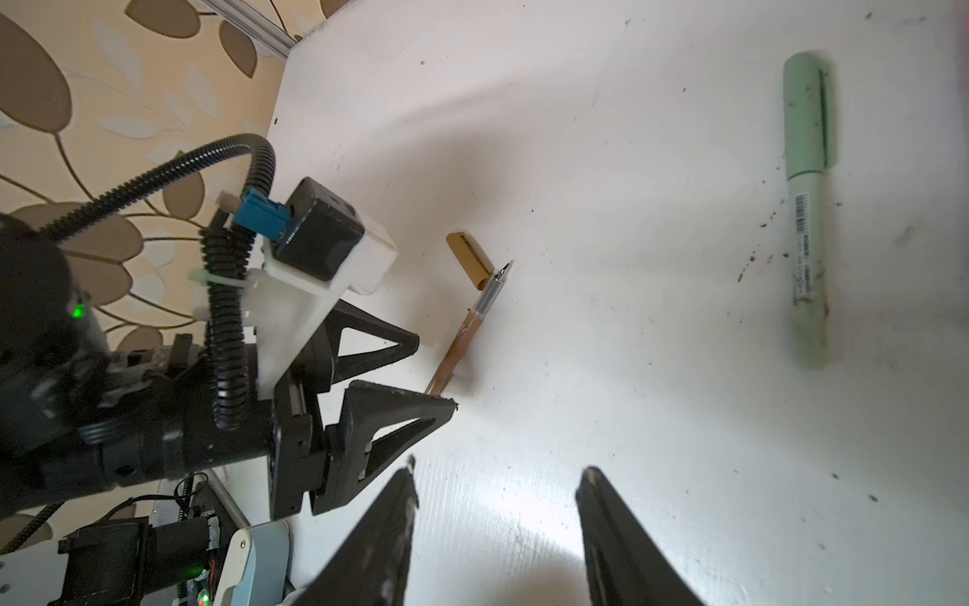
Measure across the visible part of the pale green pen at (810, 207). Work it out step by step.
Real span ≈ 14.0 cm
Edges: (804, 52), (817, 368)
Span in pixels = √((817 - 804)² + (368 - 52)²) = 316 px
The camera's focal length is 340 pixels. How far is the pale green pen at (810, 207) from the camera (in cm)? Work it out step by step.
Distance from the camera = focal length · real span / span in pixels = 340 · 14.0 / 316 = 15.1 cm
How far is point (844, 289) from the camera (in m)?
0.145
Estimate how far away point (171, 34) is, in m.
0.590
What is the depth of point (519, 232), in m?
0.252
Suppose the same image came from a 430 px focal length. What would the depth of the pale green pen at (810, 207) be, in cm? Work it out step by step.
Distance from the camera = focal length · real span / span in pixels = 430 · 14.0 / 316 = 19.1 cm
